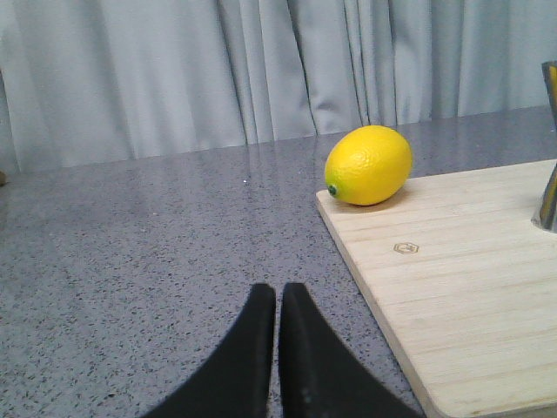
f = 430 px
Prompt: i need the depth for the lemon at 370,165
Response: 13.7 in

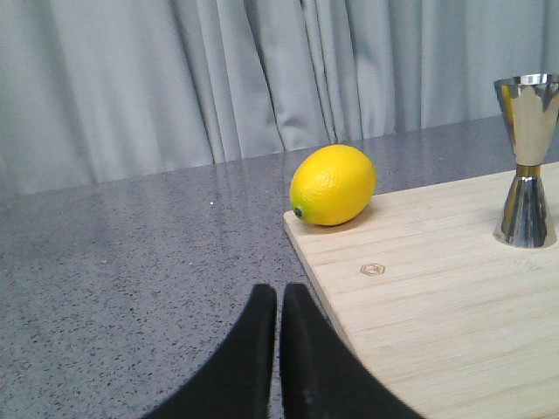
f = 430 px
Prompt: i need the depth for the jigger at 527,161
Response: 11.7 in

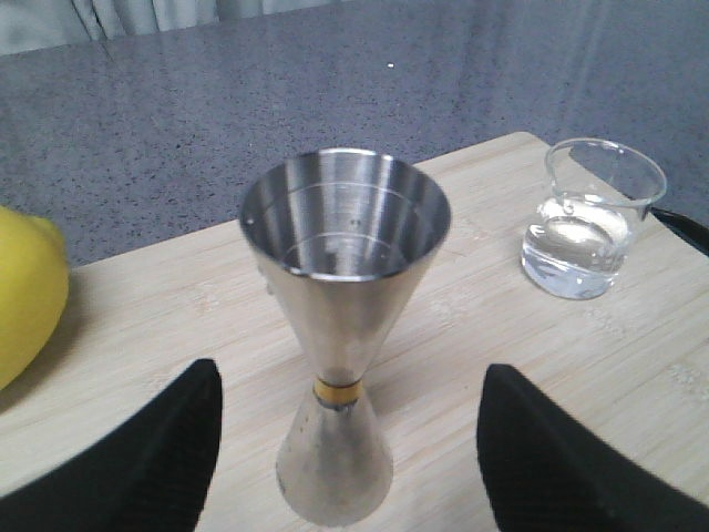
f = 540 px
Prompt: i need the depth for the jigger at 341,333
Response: 4.6 in

